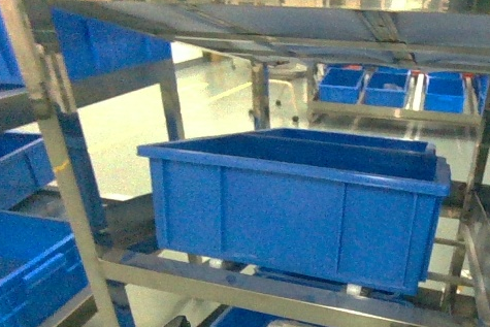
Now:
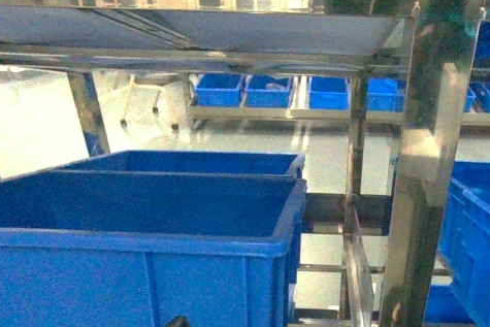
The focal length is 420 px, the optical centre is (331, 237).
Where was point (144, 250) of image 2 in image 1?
[345, 181]
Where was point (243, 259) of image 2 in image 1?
[414, 195]
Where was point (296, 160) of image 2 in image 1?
[429, 145]
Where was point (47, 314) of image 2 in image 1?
[266, 223]
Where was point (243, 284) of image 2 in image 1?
[412, 214]
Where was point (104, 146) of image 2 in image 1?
[268, 123]
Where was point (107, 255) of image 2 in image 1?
[318, 183]
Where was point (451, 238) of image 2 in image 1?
out of view
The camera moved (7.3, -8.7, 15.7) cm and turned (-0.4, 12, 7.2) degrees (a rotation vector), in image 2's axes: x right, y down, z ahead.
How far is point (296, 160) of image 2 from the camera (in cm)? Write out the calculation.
Match in image 1: (429, 145)
Lens distortion: small
Corrected for the turn = (429, 145) rotated by (0.4, -12, -7.2) degrees = (328, 138)
Parallax in x = 328 - 296 = 32 px
Pixels from centre = 328 - 331 = -3 px
Depth = (focal length · move right - pixels from centre · move ahead) / parallax = (420 · 7.3 - (-3) · 15.7) / 32 = (3066 - (-47.1)) / 32 = 3113.1 / 32 = 97.3 cm
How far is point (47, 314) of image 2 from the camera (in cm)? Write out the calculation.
Match in image 1: (266, 223)
Lens distortion: small
Corrected for the turn = (266, 223) rotated by (0.4, -12, -7.2) degrees = (170, 234)
Parallax in x = 170 - 47 = 123 px
Pixels from centre = 170 - 331 = -161 px
Depth = (focal length · move right - pixels from centre · move ahead) / parallax = (420 · 7.3 - (-161) · 15.7) / 123 = (3066 - (-2527.7)) / 123 = 5593.7 / 123 = 45.5 cm
